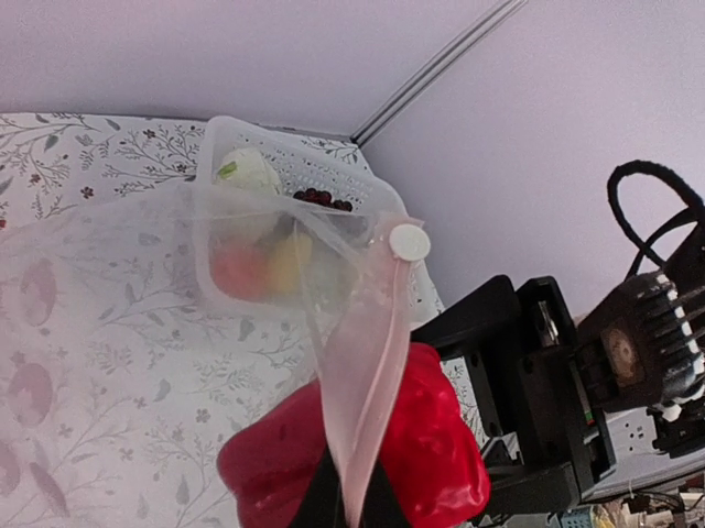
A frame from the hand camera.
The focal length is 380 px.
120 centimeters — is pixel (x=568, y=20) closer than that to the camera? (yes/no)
yes
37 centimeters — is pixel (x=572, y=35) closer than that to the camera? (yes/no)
no
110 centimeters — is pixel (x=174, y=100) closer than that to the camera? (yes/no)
yes
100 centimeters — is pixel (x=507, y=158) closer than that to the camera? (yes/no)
yes
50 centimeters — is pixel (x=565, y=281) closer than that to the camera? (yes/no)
no
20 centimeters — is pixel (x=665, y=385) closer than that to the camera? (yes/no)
yes
